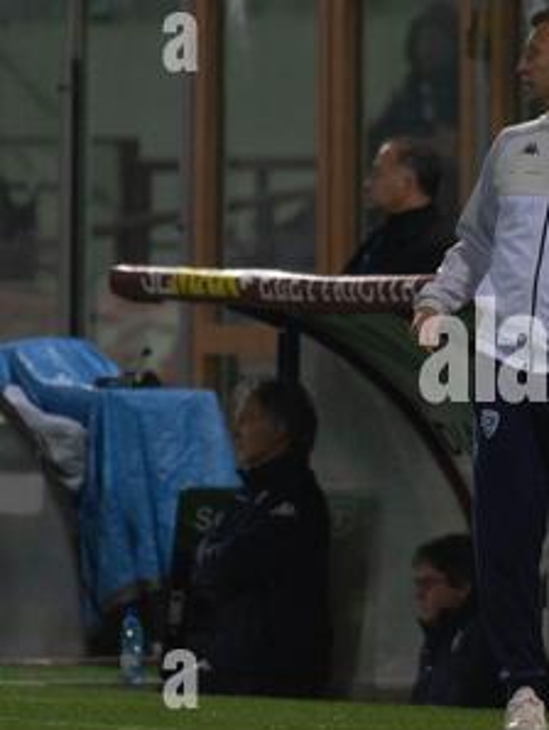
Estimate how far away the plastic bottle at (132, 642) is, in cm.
1808.6
